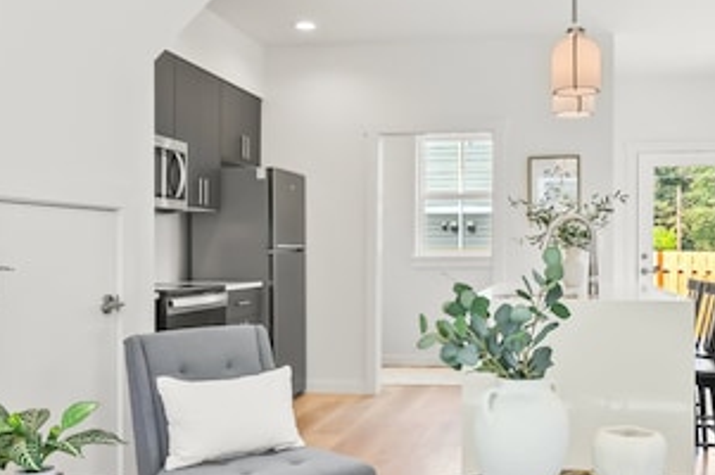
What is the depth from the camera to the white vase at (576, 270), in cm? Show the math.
Edge pixels: (576, 247), (577, 298)
Physical span parallel to the image plane ≈ 34.1 cm
Span in the image = √((577 − 576)² + (298 − 247)²) = 51 px
Focal length ≈ 890 px
Depth = focal length × physical span ÷ span in the image = 890 × 34.1 ÷ 51 = 595.1 cm
